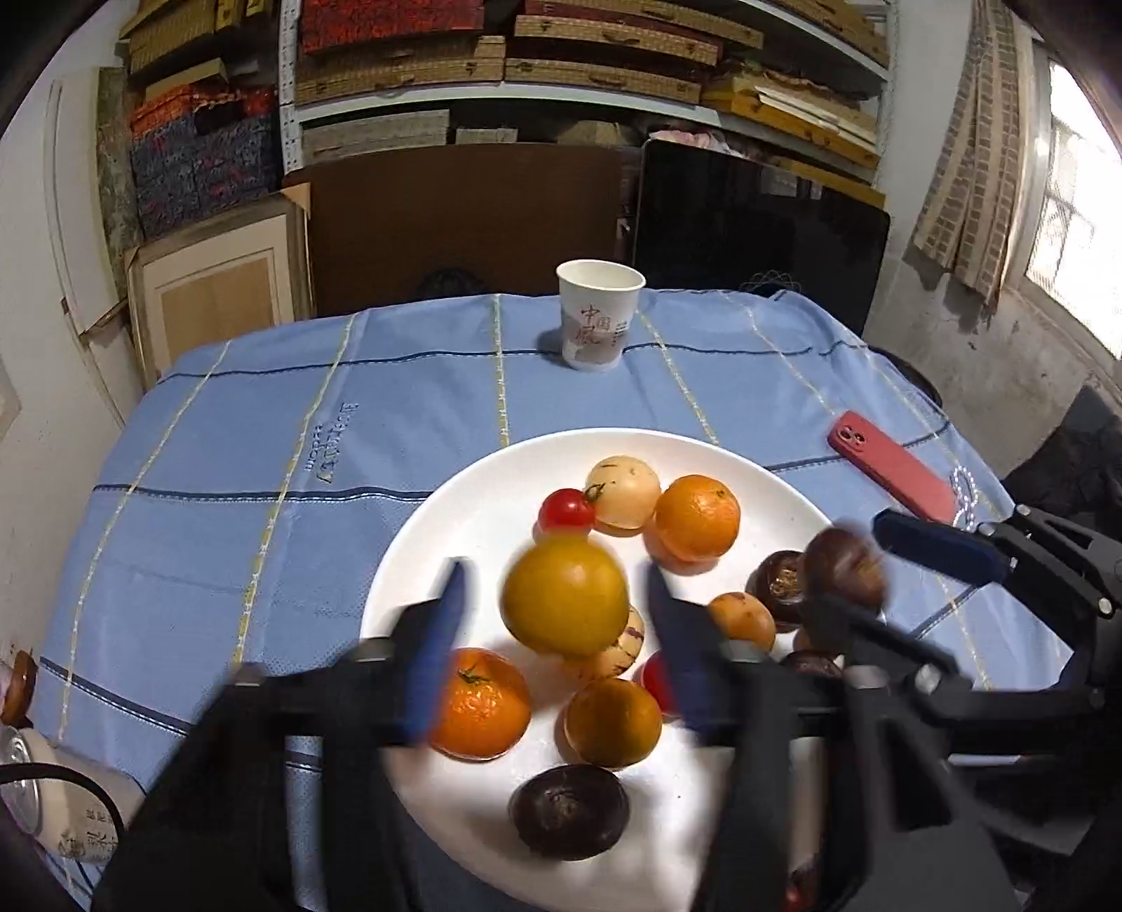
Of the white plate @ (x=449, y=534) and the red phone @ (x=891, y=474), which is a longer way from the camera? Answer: Probably the red phone.
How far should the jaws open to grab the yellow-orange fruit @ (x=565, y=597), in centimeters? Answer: roughly 3.1 cm
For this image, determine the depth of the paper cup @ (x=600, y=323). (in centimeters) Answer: I'd say 33.0 cm.
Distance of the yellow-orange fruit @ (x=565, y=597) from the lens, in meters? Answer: About 0.094 m.
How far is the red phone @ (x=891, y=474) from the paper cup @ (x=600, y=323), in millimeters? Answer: Somewhere around 284 mm.
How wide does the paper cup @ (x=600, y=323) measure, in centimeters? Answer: Around 6.2 cm, I'd say.
